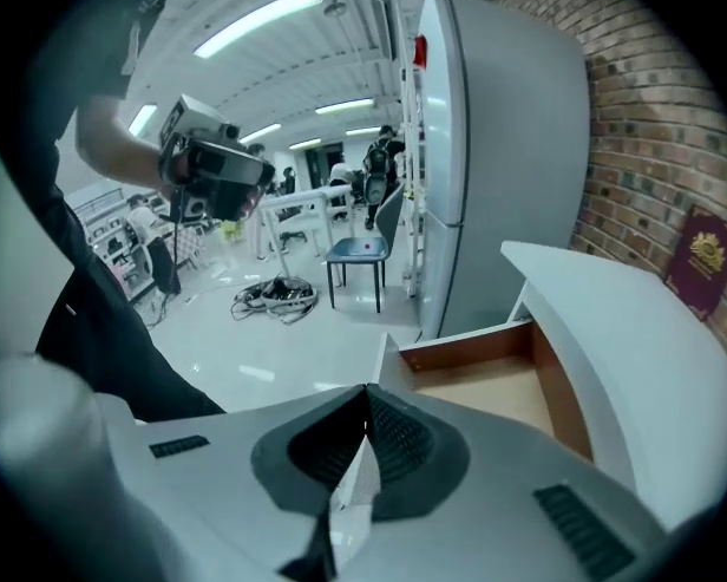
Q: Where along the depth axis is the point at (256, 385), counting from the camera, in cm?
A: That's 86.1 cm.
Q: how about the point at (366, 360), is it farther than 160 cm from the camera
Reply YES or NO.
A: NO
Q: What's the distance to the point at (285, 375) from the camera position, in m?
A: I'd estimate 0.905 m.
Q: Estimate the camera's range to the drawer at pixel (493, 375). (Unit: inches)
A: Estimated at 11.8 in.
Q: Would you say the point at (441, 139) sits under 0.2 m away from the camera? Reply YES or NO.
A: NO
